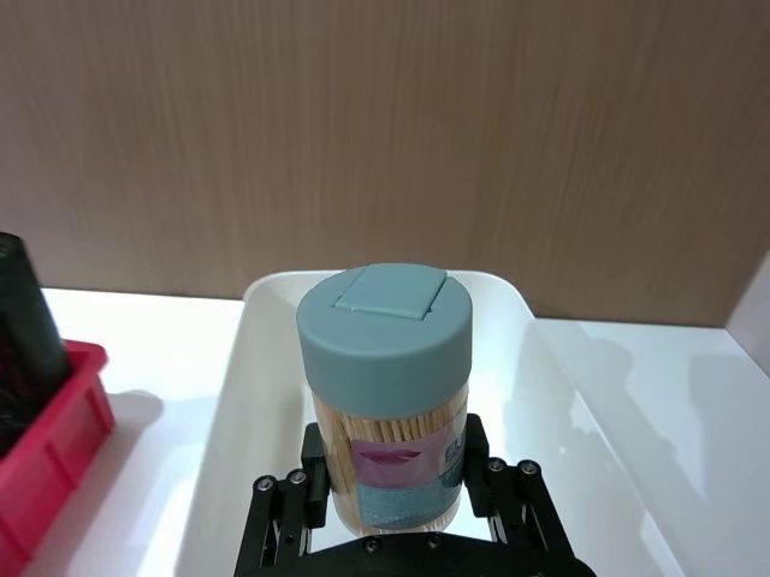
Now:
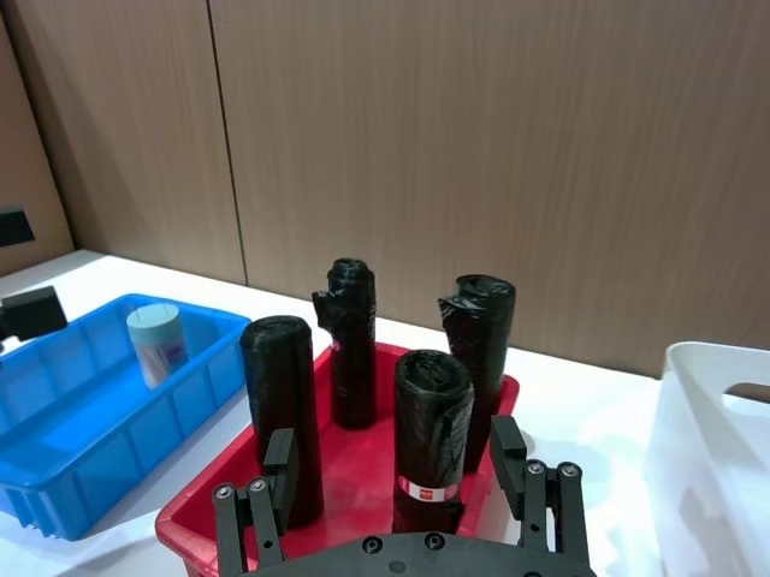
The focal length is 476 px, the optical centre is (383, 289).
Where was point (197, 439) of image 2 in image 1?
out of view
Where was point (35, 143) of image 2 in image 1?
out of view
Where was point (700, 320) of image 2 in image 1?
[342, 240]
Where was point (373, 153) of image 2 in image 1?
out of view
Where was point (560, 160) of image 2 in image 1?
[149, 73]
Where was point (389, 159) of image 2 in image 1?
out of view
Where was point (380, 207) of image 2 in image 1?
out of view
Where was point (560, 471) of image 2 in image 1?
on the gripper
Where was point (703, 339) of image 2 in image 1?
[349, 259]
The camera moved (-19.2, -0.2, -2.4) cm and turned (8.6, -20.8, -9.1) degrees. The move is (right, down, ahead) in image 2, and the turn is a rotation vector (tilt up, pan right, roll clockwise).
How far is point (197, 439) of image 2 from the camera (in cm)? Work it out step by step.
In image 1: out of view, so can't triangulate
Estimated depth ≈ 43.9 cm
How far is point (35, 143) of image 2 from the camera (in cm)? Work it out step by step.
In image 1: out of view, so can't triangulate
Estimated depth ≈ 77.1 cm
